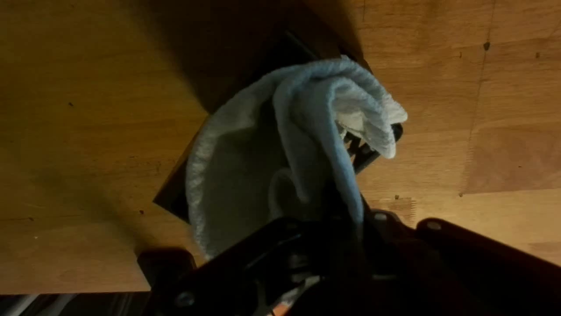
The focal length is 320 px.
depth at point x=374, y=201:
35 cm
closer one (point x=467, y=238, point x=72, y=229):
Point x=467, y=238
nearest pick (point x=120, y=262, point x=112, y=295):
Point x=120, y=262
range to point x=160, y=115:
32 cm
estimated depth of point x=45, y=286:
49 cm
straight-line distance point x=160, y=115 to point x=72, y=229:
22 cm
